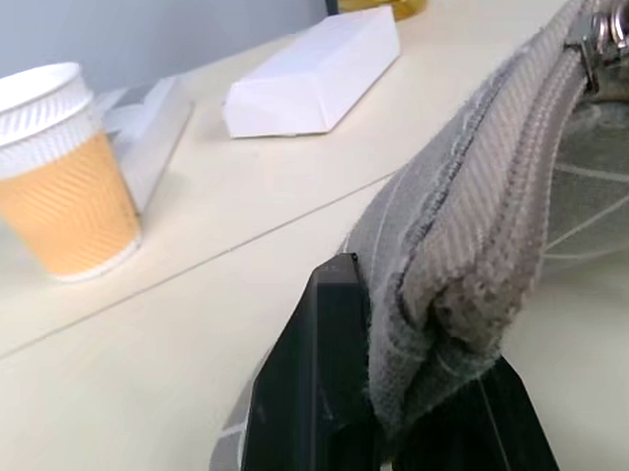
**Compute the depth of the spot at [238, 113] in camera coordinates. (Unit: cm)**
38.3

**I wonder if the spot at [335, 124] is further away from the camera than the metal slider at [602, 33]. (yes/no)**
yes

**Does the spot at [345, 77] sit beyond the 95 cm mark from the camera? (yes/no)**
no

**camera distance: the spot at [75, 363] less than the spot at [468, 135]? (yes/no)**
no

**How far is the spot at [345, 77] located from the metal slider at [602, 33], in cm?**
33.1

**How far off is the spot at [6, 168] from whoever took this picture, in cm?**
25.1

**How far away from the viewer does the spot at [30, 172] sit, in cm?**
25.6

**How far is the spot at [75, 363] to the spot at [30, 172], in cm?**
9.5

